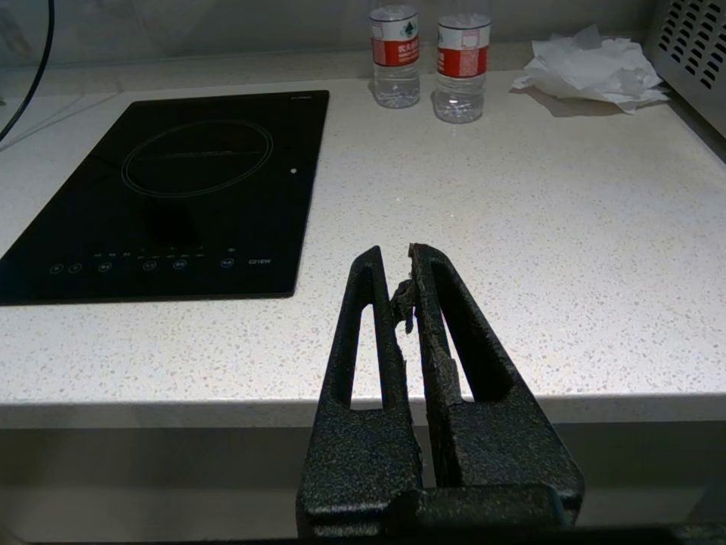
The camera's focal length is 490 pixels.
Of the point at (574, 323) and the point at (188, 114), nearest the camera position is the point at (574, 323).
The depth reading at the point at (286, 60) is 78.5 centimetres.
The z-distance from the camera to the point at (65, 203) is 57.0 centimetres.
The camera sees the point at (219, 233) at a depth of 50.7 centimetres.
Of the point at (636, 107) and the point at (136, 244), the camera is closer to the point at (136, 244).
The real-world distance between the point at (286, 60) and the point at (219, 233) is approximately 40.8 centimetres.
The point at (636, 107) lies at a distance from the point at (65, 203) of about 73.2 centimetres.
